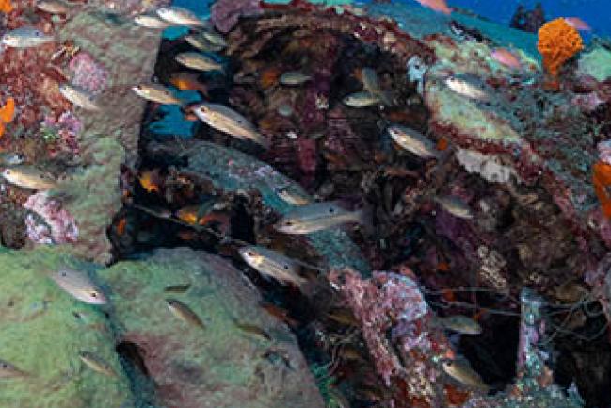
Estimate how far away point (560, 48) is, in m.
5.043
